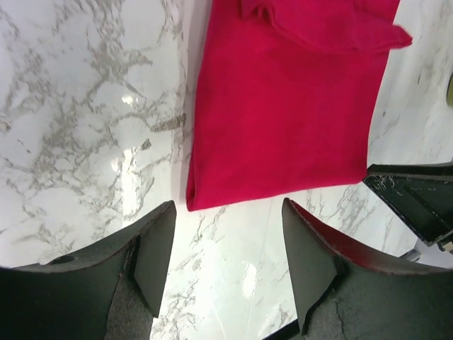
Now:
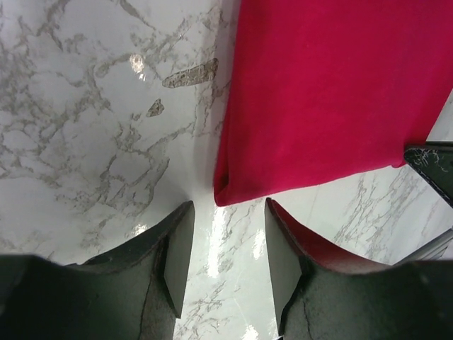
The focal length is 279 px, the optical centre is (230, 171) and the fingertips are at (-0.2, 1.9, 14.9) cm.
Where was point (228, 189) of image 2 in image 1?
[196, 200]
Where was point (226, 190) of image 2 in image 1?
[194, 201]
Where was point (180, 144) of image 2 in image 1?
[162, 168]
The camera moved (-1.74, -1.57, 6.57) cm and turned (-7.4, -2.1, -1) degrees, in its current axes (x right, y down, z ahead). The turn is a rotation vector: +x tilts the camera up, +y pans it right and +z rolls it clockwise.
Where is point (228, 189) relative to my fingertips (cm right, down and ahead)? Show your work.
Match in image 1: (196, 200)
Lens distortion: small
Without the rotation = (196, 200) rotated by (7.4, 2.1, 1) degrees = (206, 163)
Parallax in y = 163 - 189 = -26 px
Pixels from centre = 163 - 171 = -8 px
Depth = (focal length * move down - pixels from centre * move ahead) / parallax = (279 * (-1.57) - (-8) * 6.57) / (-26) = (-438.03 - (-52.56)) / (-26) = -385.47 / (-26) = 14.8 cm
Right of the camera = (x - centre x) * depth / focal length = (228 - 230) * 14.8 / 279 = -0.1 cm
Down from the camera = (y - centre y) * depth / focal length = (189 - 171) * 14.8 / 279 = 1.0 cm
Offset = (right, down, depth) - fingertips = (-0.1, 1.0, 14.8) - (-0.2, 1.9, 14.9) = (0.1, -0.9, -0.1) cm
Would the fingertips close on that exact spot? maybe
